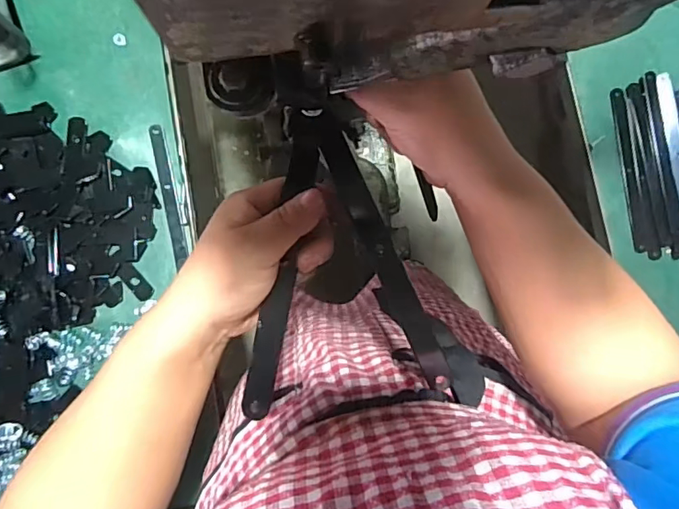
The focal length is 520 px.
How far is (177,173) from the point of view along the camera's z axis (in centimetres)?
57.3

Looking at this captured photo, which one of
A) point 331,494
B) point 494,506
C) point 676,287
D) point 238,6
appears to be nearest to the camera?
point 238,6

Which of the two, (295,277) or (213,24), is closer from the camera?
(213,24)

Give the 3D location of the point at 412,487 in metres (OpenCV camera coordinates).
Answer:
(0.036, 0.115, 0.252)

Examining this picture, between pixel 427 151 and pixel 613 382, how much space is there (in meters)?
0.189

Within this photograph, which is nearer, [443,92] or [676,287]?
[443,92]

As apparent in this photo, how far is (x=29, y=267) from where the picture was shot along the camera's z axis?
54.8 centimetres

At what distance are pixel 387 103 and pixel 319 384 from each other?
0.746 feet

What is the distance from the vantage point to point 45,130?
56.0cm

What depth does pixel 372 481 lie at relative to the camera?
0.263 metres

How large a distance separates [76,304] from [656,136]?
687 mm

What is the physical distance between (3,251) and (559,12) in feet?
1.879

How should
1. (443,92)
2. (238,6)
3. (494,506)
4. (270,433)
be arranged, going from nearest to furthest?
(238,6) → (494,506) → (443,92) → (270,433)

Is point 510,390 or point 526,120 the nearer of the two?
point 510,390

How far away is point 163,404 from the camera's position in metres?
0.324

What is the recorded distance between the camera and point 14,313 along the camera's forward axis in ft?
1.773

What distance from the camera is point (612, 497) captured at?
231 mm

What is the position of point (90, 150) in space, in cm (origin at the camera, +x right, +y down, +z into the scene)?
(-26.4, -11.0, 56.2)

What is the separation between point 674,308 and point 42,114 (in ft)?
2.470

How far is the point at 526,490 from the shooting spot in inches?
9.33

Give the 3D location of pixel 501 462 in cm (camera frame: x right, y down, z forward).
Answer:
(8.2, 10.6, 25.7)

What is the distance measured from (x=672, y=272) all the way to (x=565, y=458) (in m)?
0.459

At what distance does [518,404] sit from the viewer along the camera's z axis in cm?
42.4
